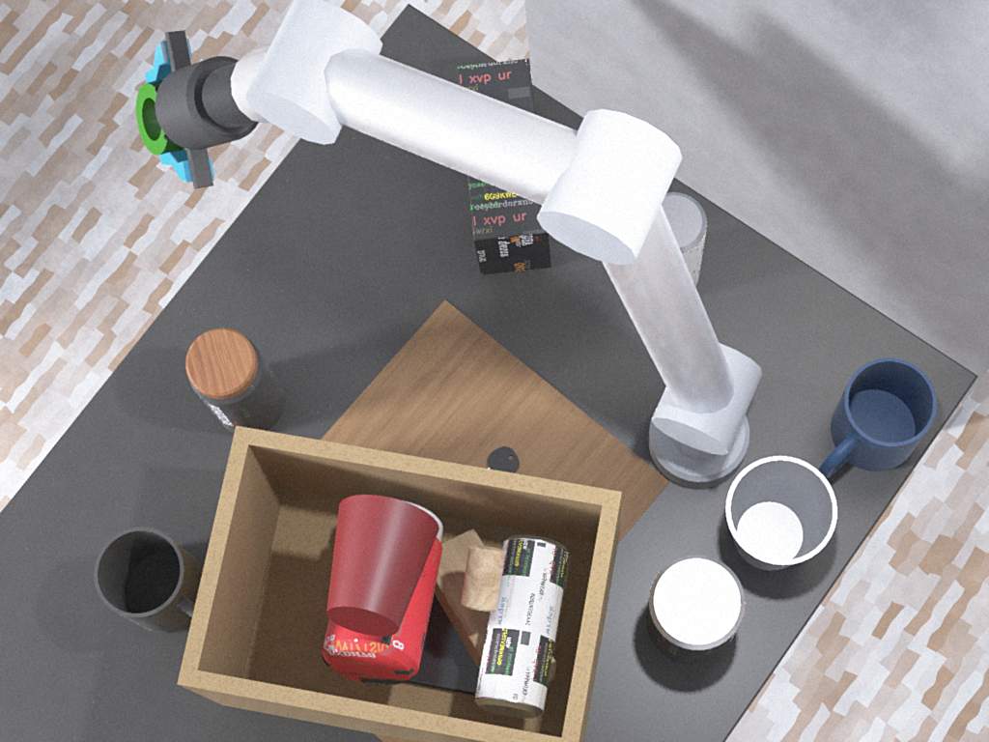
How wide should I open the fingers to get around the cup near (x=378, y=562)?
Answer: 0.2 ft
What's the depth to the can near (x=694, y=609)?
Answer: 4.7 ft
Depth to the jar near (x=235, y=380), please.
Answer: 4.8 ft
Work out how long the cup near (x=378, y=562) is.
Answer: 0.3 ft
Let me know the depth of the cup near (x=378, y=562).
Answer: 4.5 ft
Measure how far the cup near (x=378, y=562) and the key near (x=503, y=460) are from each other.
Answer: 0.8 ft
The can near (x=694, y=609) from the jar near (x=235, y=380), distance?
Answer: 1.3 ft
